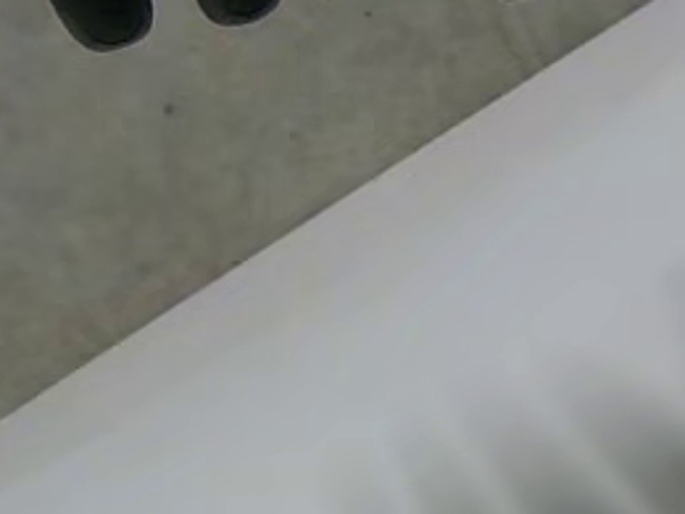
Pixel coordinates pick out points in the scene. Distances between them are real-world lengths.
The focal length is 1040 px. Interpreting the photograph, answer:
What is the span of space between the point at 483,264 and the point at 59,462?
243 millimetres

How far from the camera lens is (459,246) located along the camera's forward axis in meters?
0.49

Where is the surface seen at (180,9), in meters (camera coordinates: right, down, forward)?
(-0.089, -0.141, 0.626)

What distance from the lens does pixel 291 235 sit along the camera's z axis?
0.65 m

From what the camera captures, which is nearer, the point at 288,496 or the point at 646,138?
the point at 288,496

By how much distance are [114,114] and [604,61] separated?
287mm

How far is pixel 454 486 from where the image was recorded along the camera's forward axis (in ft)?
1.06

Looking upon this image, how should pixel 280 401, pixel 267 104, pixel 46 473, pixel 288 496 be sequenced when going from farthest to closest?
pixel 267 104 → pixel 46 473 → pixel 280 401 → pixel 288 496

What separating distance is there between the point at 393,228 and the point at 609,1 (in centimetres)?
23.1

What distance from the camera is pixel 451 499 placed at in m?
0.32

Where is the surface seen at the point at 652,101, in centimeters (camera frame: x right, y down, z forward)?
(15.5, -7.9, 50.9)

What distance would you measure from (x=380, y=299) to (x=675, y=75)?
0.638 feet

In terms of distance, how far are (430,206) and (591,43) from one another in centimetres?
18.4

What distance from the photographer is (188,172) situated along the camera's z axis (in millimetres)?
649

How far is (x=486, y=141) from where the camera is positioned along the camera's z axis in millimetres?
604

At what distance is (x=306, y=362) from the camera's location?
0.47m

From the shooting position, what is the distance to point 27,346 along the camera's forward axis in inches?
25.99

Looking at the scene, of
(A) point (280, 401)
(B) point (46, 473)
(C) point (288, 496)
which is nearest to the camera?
(C) point (288, 496)

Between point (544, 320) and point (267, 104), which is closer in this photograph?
point (544, 320)

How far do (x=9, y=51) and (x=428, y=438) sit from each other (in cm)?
37.8

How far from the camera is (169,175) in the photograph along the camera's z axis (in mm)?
648

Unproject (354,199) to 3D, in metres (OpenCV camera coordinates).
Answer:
(0.009, -0.035, 0.651)
